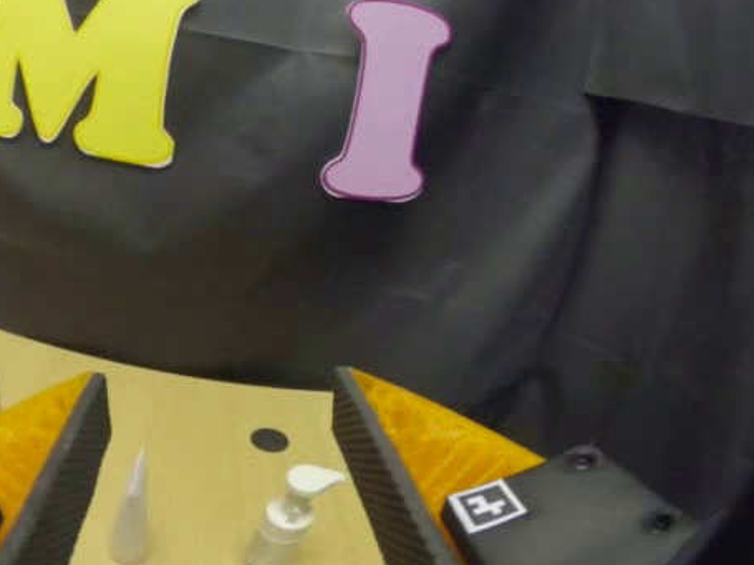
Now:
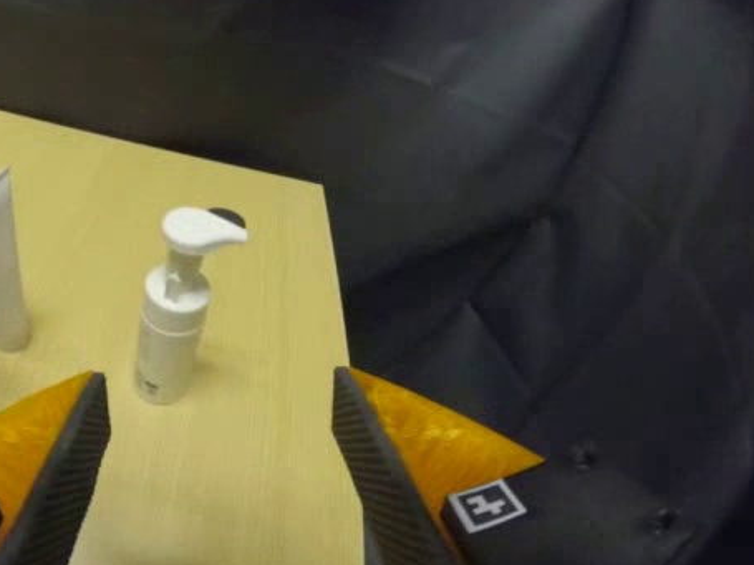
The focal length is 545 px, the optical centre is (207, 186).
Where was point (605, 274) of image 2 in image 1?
[595, 423]
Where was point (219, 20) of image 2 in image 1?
[252, 267]
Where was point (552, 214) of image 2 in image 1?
[537, 374]
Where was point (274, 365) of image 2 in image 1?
[351, 555]
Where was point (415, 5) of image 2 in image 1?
[417, 237]
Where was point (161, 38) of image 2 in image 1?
[199, 284]
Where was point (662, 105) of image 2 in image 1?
[628, 279]
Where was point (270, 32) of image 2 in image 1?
[297, 274]
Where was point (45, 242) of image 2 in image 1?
[130, 479]
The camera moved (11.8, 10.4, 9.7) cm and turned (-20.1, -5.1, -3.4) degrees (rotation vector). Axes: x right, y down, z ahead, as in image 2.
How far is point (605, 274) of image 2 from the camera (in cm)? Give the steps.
Match in image 1: (595, 423)
Lens distortion: too large to triangulate
Estimated depth ≈ 60.5 cm
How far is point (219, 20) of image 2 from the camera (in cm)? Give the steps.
Match in image 1: (252, 267)
Lens distortion: too large to triangulate
Estimated depth ≈ 66.4 cm
